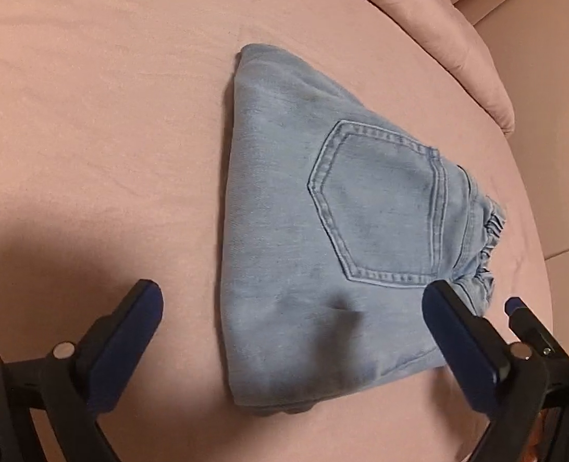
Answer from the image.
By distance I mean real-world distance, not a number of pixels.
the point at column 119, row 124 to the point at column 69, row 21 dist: 72 mm.
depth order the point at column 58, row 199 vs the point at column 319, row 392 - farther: The point at column 319, row 392.
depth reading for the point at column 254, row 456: 106 mm.
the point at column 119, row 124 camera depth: 116 mm.
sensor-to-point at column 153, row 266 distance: 110 mm.
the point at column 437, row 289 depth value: 98 mm.
